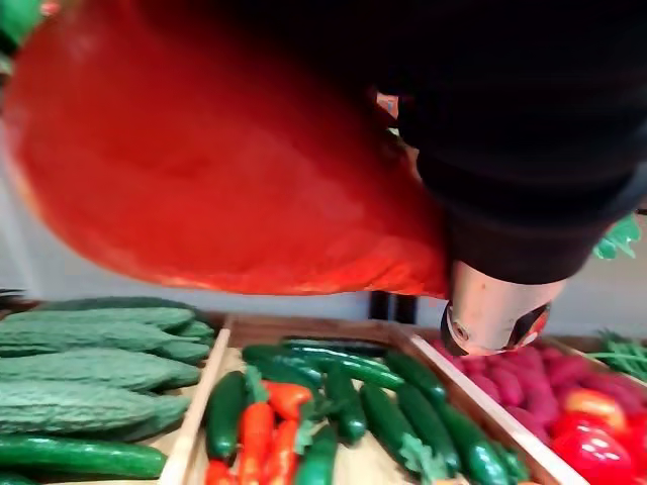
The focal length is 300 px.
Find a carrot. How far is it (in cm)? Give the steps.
Position in the image: (288, 396)
Edge pixels: (285, 418), (288, 383)
Apparent size = sqrt((288 - 285)^2 + (418 - 383)^2) = 35 px
Real size ≈ 4.4 cm
Distance from the camera = focal length * real size / apparent size = 300 * 4.4 / 35 = 37.7 cm
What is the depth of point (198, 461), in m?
0.316
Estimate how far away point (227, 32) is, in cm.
6.2
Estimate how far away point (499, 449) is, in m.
0.327
